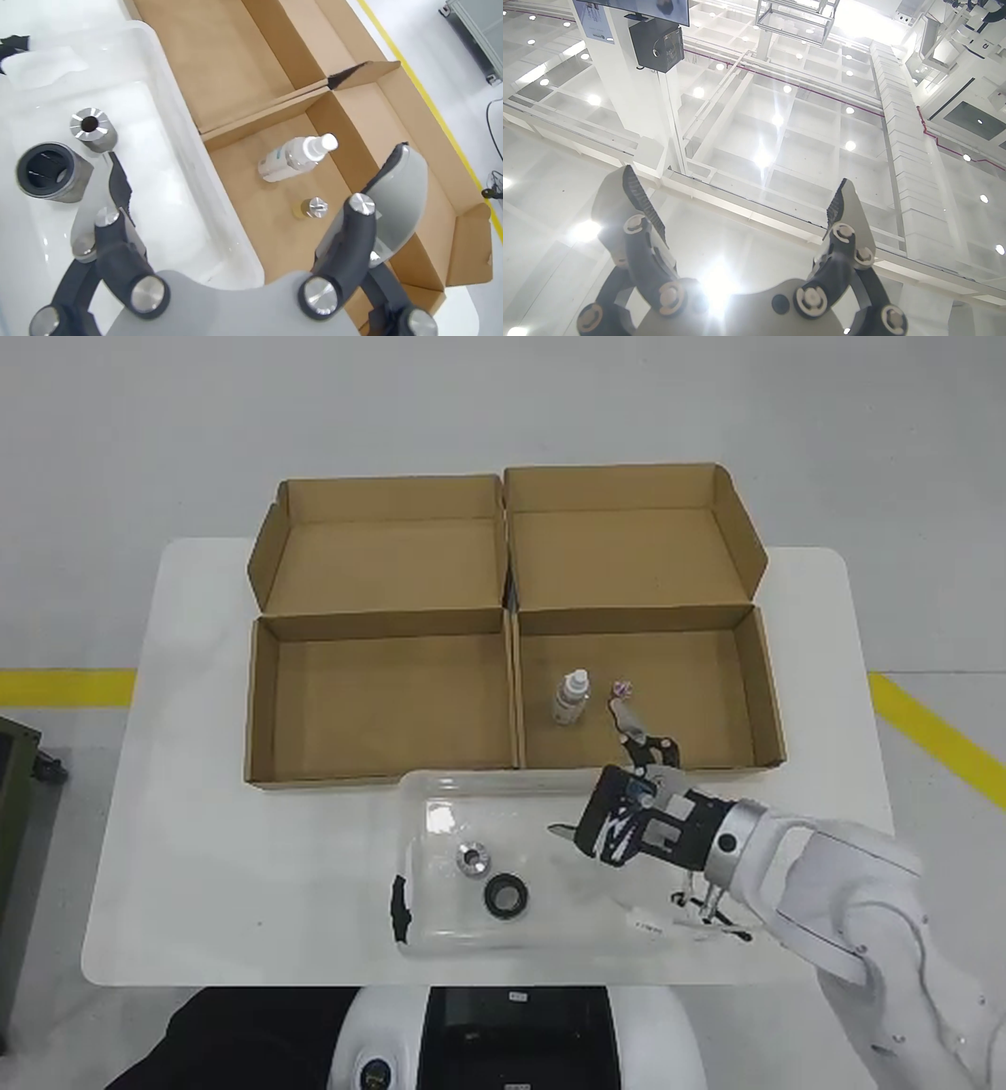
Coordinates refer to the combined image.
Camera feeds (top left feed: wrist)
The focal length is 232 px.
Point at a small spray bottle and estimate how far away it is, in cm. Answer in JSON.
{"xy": [294, 159], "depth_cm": 24.5}
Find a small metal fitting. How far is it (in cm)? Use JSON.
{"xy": [313, 206], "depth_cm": 28.6}
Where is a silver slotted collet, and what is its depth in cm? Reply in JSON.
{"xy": [91, 127], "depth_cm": 25.4}
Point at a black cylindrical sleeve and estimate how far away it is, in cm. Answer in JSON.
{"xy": [52, 175], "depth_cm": 23.4}
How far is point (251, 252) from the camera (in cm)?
20.5
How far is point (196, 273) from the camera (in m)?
0.271
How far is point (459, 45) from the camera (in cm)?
196.0
